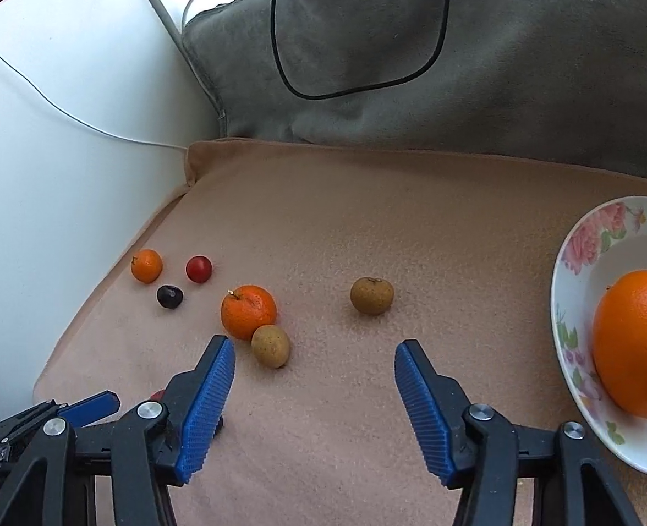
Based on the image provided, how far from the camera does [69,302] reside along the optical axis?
1.107 ft

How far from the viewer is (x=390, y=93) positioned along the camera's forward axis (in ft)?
0.843

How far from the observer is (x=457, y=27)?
7.12 inches

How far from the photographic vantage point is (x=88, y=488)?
5.4cm

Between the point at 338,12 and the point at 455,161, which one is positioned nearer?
the point at 338,12

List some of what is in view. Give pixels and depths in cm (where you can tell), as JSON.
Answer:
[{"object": "white wall", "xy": [6, 175]}, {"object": "floral plate", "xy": [579, 246], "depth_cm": 16.2}]

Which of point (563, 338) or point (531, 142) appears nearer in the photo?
point (563, 338)

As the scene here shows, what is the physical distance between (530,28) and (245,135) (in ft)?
1.165

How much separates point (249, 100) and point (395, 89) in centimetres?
20.6

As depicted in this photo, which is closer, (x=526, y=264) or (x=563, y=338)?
(x=563, y=338)

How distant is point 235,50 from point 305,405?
358 mm

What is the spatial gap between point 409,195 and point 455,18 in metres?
0.150

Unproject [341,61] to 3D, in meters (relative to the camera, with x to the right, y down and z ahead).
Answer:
(0.017, -0.172, 0.253)

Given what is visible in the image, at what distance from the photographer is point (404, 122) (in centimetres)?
26.2

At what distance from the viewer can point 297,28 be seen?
0.241m

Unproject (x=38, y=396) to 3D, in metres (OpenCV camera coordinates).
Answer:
(-0.354, 0.170, 0.287)

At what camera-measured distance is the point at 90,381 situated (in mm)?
270

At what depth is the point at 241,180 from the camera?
39.4cm
